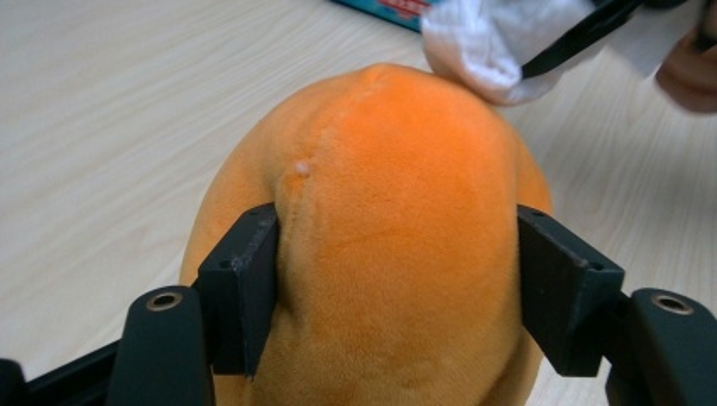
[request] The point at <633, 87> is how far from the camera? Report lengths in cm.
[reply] 29.3 cm
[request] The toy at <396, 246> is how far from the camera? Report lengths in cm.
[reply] 7.7 cm
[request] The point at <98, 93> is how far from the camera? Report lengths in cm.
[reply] 25.9 cm
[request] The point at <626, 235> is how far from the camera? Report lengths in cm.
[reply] 19.9 cm
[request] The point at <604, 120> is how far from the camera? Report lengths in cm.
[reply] 26.3 cm
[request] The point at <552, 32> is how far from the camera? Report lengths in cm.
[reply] 9.6 cm
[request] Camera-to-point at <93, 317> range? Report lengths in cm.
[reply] 16.0 cm
